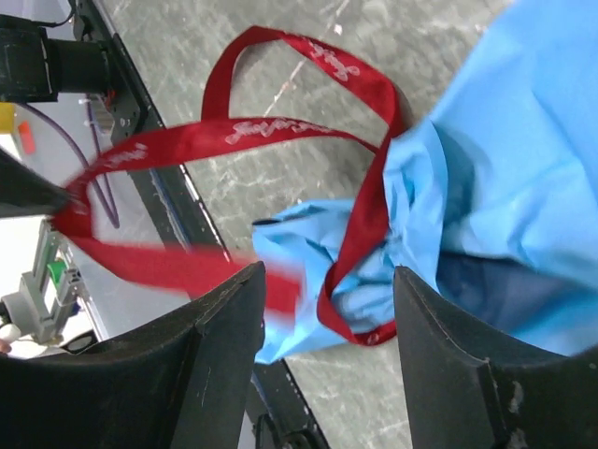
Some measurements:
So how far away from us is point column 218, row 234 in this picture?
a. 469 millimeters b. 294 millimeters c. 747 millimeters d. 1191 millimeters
a
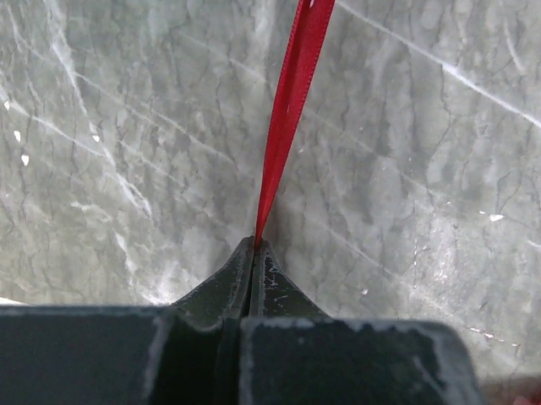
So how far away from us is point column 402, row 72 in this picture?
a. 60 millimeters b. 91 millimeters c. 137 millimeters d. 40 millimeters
c
